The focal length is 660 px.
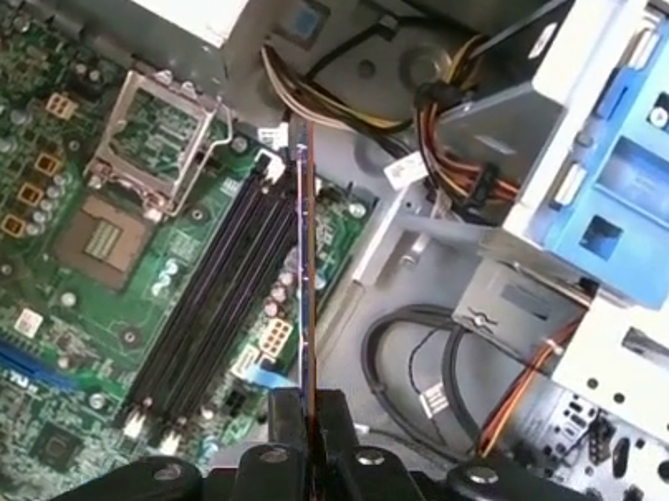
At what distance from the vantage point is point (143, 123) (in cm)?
33.6

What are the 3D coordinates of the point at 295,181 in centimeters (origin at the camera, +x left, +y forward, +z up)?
(2.1, 34.1, 3.7)

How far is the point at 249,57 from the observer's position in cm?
29.4

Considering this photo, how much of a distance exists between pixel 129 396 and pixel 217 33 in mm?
215

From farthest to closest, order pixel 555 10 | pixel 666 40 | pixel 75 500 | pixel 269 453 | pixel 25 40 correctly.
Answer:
pixel 25 40 > pixel 555 10 > pixel 666 40 > pixel 269 453 > pixel 75 500

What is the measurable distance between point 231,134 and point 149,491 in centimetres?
24.3

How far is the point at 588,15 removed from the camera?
0.704ft

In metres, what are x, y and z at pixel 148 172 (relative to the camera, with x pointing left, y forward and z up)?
(0.098, 0.334, 0.041)

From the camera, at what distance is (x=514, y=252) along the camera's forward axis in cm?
24.8

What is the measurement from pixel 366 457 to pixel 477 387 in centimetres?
27.4

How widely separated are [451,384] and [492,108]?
15.8cm

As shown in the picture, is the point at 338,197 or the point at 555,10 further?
the point at 338,197

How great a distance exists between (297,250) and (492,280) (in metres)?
0.098

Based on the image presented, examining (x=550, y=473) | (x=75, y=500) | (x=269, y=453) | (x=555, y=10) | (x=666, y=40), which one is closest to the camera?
(x=75, y=500)

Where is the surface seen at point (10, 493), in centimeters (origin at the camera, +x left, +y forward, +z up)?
(17.5, 34.4, -13.2)

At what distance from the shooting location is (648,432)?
0.747 ft

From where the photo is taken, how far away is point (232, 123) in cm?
35.2

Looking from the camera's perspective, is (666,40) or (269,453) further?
(666,40)

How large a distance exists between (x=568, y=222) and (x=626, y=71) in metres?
0.052

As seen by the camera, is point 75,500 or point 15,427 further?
point 15,427

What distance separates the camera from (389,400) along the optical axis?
1.212ft

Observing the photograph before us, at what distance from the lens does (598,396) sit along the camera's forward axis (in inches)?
8.82

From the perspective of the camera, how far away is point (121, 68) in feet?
1.090
